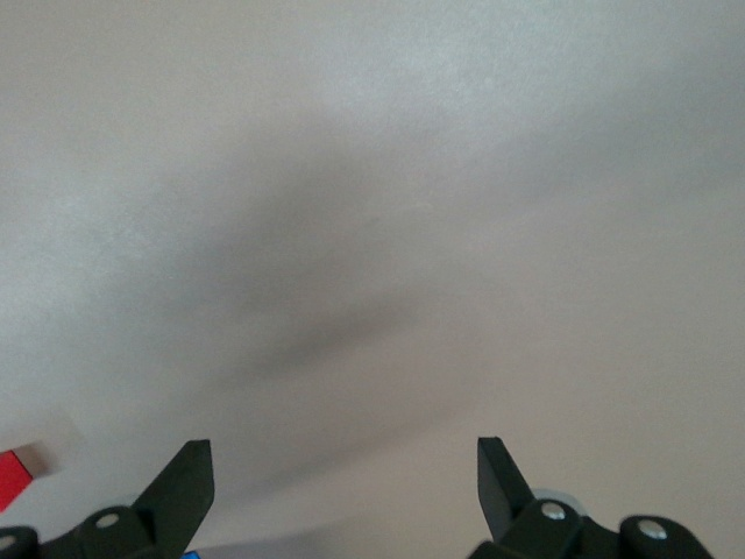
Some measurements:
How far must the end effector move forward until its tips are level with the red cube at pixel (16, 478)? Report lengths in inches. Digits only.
8.0

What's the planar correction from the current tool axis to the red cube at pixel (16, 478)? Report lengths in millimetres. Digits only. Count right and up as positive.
-291, -131

